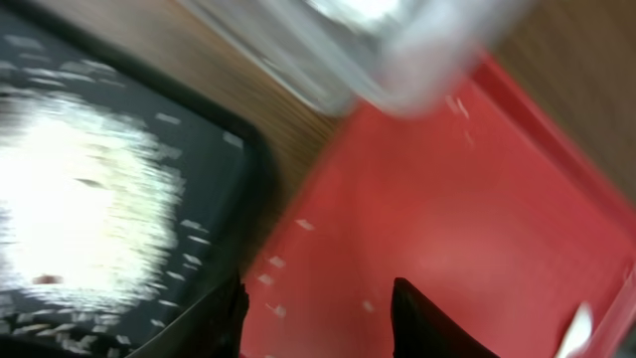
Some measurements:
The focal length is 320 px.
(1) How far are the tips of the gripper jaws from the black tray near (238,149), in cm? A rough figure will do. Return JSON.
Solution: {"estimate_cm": 13}
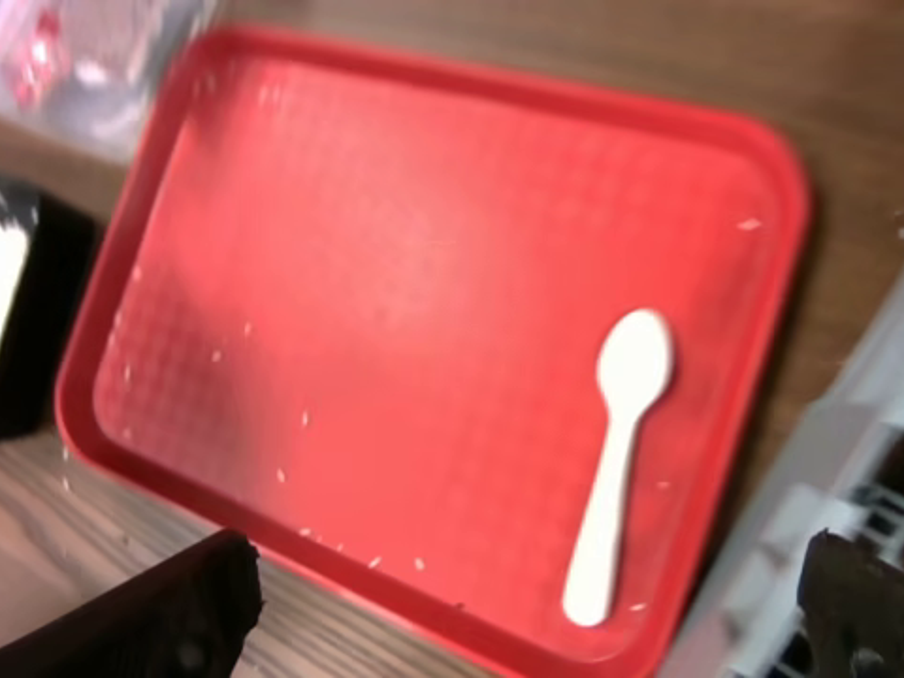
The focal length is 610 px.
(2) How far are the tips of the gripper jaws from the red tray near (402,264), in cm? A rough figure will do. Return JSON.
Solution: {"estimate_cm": 28}
